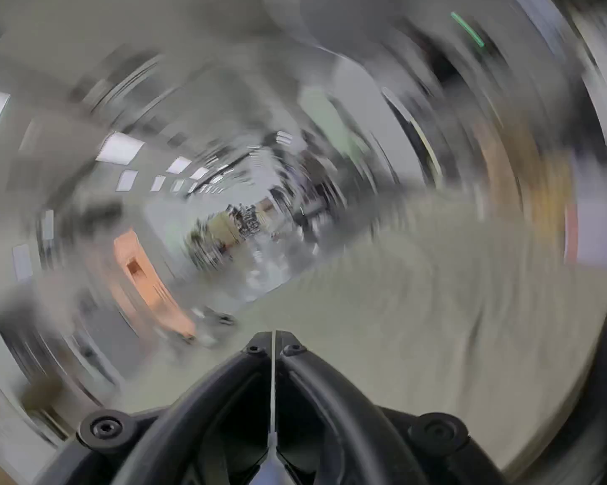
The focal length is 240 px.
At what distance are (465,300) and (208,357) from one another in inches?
35.62

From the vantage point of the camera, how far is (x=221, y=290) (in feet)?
12.407

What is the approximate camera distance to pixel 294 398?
0.076 m

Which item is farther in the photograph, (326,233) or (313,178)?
(313,178)

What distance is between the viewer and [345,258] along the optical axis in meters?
1.161

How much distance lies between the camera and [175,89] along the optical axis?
2.889m

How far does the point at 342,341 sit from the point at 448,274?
368 millimetres

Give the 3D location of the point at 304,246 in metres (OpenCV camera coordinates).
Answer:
(0.018, 0.069, 3.715)

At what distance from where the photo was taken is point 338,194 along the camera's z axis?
4.753 meters

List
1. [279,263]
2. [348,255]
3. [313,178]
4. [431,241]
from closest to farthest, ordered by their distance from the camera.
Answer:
[431,241], [348,255], [279,263], [313,178]

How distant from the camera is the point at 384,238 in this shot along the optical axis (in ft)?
3.635

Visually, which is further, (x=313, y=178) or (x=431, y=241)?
(x=313, y=178)

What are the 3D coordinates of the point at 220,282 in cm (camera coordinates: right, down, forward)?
(-155.6, 78.3, 429.4)

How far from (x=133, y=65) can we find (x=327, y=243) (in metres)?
3.660

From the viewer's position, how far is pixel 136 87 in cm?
225.3

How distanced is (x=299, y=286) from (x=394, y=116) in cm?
254.9

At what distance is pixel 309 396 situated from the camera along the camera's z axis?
2.71 inches

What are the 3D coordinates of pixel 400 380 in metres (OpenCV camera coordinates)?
(0.209, 0.285, 0.423)

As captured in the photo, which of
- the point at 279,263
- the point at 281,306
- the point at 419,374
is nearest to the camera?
the point at 419,374

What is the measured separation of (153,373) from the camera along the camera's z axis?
83.5cm

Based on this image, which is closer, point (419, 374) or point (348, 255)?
point (419, 374)

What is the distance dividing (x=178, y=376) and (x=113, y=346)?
2022mm

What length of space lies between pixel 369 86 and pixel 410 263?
272.6 cm
